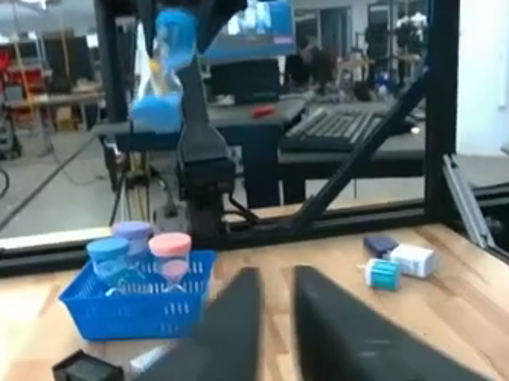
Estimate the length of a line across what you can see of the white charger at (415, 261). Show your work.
Actual size ≈ 6.0 cm
Edges: (387, 256), (437, 265)
Size in the image = sqrt((437 - 387)^2 + (265 - 256)^2) = 51 px
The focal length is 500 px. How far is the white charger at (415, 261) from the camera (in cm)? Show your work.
Distance from the camera = focal length * actual size / size in the image = 500 * 6.0 / 51 = 58.8 cm
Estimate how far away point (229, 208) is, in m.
0.794
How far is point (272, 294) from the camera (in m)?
0.591
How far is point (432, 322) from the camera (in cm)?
50.3
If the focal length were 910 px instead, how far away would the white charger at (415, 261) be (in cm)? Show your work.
Distance from the camera = focal length * actual size / size in the image = 910 * 6.0 / 51 = 107.1 cm
